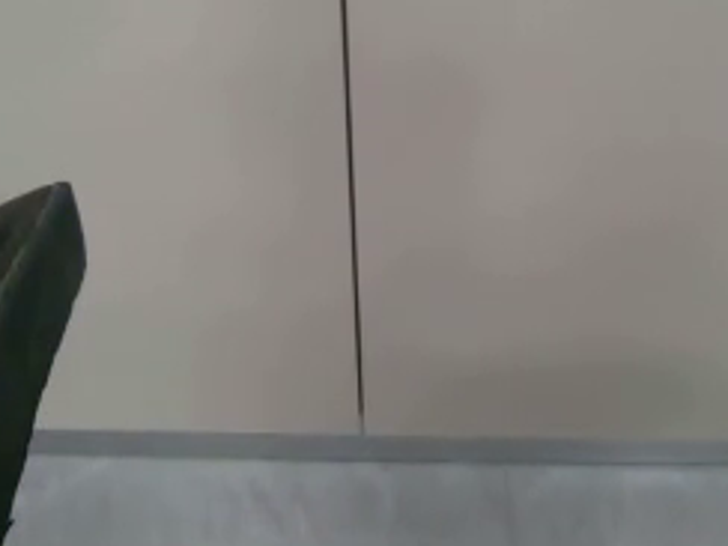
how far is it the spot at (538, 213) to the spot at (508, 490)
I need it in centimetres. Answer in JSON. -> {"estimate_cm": 32.5}
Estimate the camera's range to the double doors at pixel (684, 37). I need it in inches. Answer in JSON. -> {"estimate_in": 18.3}
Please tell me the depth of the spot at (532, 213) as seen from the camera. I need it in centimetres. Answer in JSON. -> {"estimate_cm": 54.6}
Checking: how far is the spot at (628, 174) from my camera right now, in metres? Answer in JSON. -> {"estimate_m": 0.525}
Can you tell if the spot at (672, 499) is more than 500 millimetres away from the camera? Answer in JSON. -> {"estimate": true}
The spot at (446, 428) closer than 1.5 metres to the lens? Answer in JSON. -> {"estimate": true}
